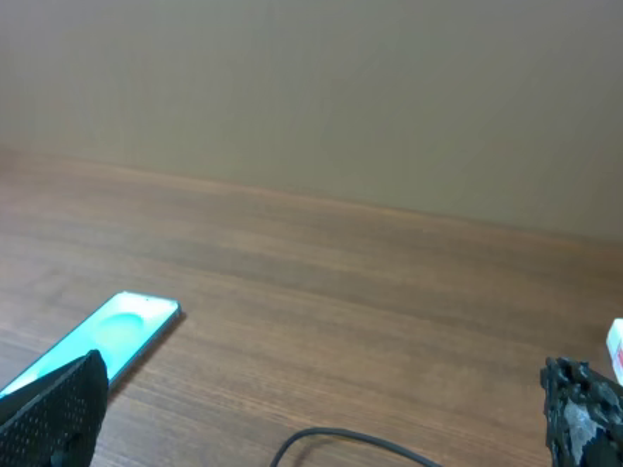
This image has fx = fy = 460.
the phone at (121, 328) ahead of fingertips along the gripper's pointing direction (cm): 23
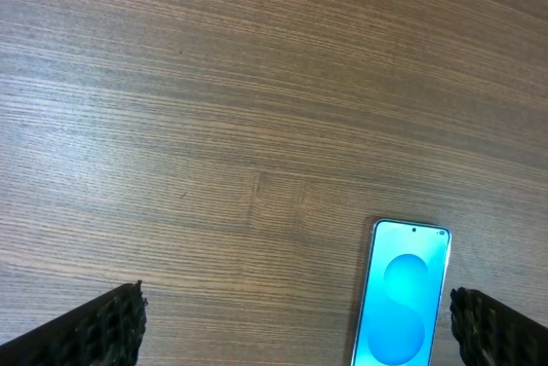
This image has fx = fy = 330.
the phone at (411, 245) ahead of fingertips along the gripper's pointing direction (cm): 16
